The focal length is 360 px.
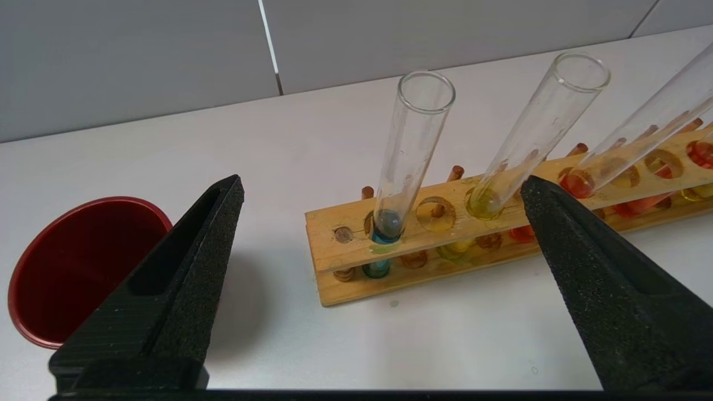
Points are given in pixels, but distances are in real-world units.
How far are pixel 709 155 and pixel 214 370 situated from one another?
35.0 centimetres

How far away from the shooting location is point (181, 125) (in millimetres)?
353

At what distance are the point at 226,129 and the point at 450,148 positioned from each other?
218 mm

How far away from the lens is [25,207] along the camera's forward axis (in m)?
0.307

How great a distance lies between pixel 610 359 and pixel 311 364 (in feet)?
0.663

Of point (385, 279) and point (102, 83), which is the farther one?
point (102, 83)

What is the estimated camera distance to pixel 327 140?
345mm

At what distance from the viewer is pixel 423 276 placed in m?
0.264

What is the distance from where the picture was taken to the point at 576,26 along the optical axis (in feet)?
1.269

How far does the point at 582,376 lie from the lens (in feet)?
0.791

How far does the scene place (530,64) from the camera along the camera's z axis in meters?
0.400

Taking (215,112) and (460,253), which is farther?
(215,112)

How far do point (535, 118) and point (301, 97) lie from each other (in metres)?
0.278

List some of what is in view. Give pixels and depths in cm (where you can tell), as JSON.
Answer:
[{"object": "yellow tube", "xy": [535, 133], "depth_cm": 14.0}, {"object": "blue tube", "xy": [409, 156], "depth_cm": 13.5}, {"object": "rack", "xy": [445, 245]}]

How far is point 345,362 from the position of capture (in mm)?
246

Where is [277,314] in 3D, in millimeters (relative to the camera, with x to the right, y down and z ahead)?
(-55, 85, 263)

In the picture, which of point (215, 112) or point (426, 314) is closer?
point (426, 314)

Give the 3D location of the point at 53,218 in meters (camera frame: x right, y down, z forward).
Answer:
(-0.255, 0.017, 0.303)
